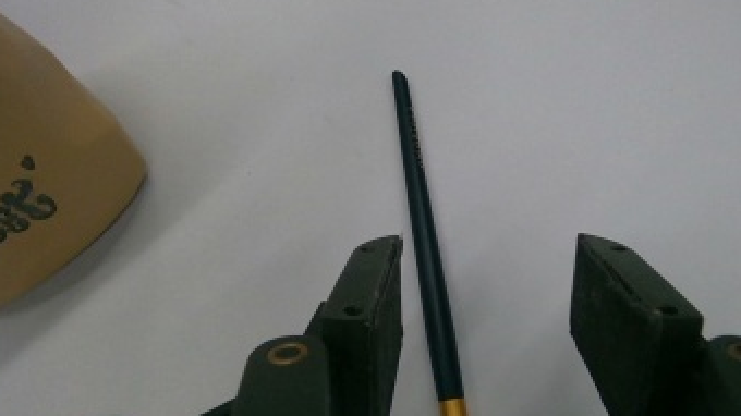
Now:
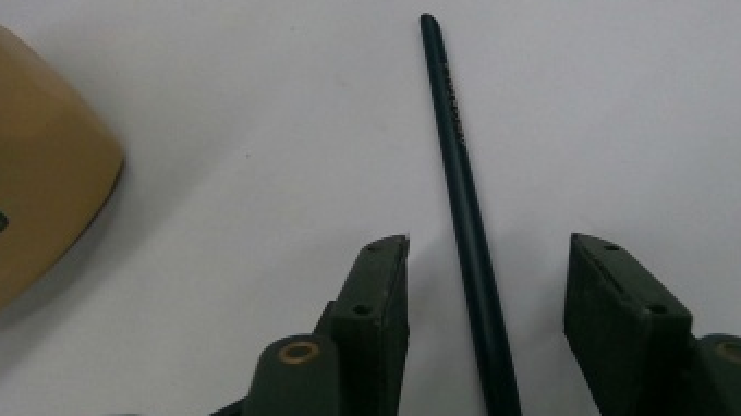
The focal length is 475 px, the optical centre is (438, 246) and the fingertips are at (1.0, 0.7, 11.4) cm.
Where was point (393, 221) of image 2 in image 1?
[369, 227]
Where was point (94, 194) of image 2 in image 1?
[120, 198]
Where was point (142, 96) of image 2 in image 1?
[166, 125]
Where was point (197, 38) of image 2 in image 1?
[214, 83]
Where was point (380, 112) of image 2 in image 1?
[358, 142]
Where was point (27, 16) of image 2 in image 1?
[81, 61]
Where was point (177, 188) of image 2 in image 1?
[189, 196]
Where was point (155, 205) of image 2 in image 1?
[169, 210]
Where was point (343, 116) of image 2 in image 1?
[328, 145]
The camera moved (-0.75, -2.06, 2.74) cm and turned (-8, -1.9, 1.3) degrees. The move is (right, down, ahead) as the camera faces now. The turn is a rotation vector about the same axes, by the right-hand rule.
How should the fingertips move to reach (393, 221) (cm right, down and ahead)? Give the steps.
Match in image 1: (369, 227)
Lens distortion: small
With the camera's turn undone = (369, 227) rotated by (8, 1.9, -1.3) degrees = (383, 161)
Shift in y = 161 - 221 = -60 px
Pixels from centre = 161 - 246 = -85 px
Depth = (focal length * move down - pixels from centre * move ahead) / shift = (475 * (-2.06) - (-85) * 2.74) / (-60) = (-978.5 - (-232.9)) / (-60) = -745.6 / (-60) = 12.4 cm
Right of the camera = (x - centre x) * depth / focal length = (393 - 438) * 12.4 / 475 = -1.2 cm
Down from the camera = (y - centre y) * depth / focal length = (221 - 246) * 12.4 / 475 = -0.7 cm
From the fingertips = (right, down, depth) - fingertips = (-1.2, -0.7, 12.4) - (1.0, 0.7, 11.4) = (-2.2, -1.4, 1.0) cm
If I closed now, would that point be between the fingertips? maybe
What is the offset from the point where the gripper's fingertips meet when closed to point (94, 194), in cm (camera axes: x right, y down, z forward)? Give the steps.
Match in image 1: (120, 198)
Lens distortion: small
With the camera's turn undone = (120, 198) rotated by (8, 1.9, -1.3) degrees = (134, 139)
Shift in y = 139 - 194 = -55 px
Pixels from centre = 139 - 246 = -107 px
Depth = (focal length * move down - pixels from centre * move ahead) / shift = (475 * (-2.06) - (-107) * 2.74) / (-55) = (-978.5 - (-293.18)) / (-55) = -685.32 / (-55) = 12.5 cm
Right of the camera ~ -9.2 cm
Down from the camera ~ -1.4 cm
From the fingertips = (right, down, depth) - fingertips = (-9.2, -1.4, 12.5) - (1.0, 0.7, 11.4) = (-10.2, -2.1, 1.1) cm
If I closed now, would that point be between the fingertips? no
